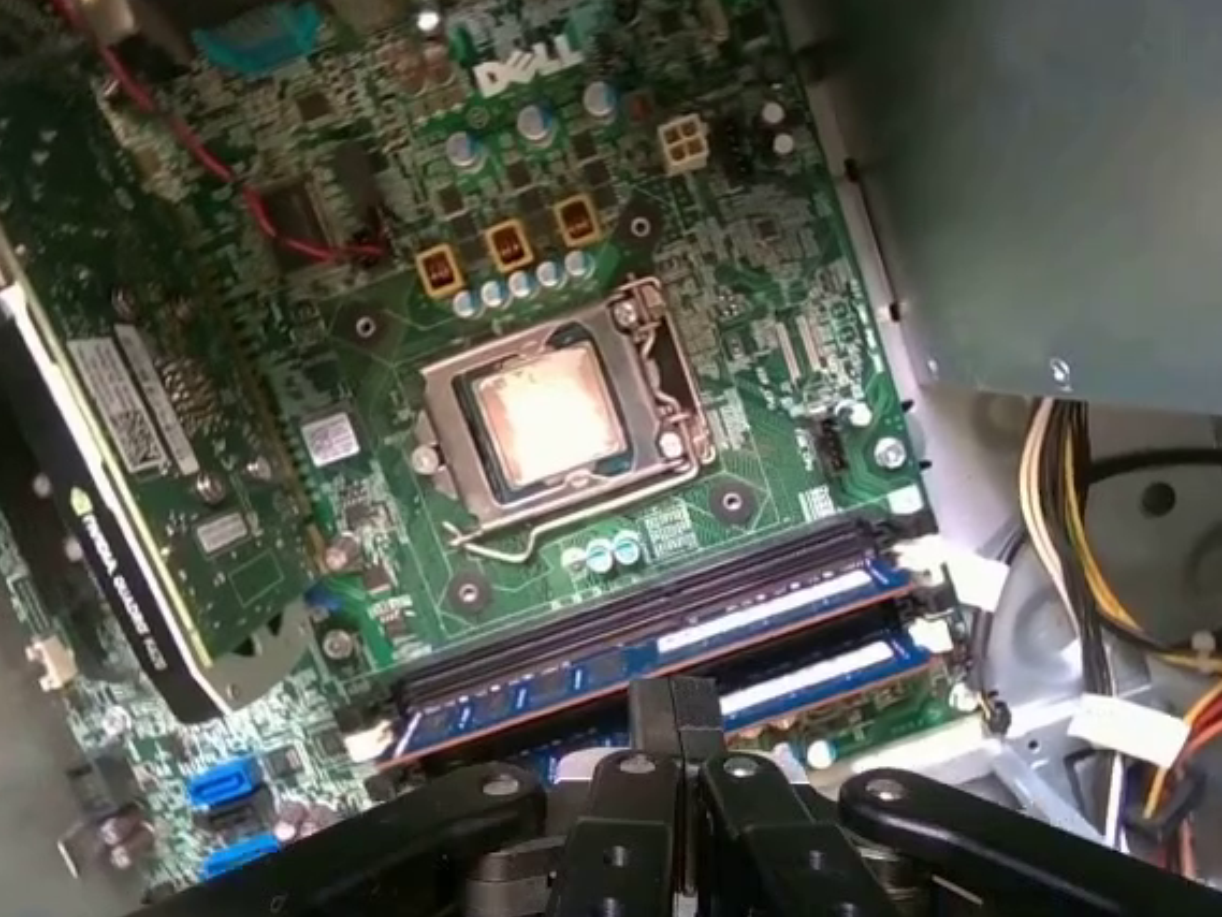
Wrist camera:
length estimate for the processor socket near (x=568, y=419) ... 0.072 metres
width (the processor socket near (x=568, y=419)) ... 0.051 metres
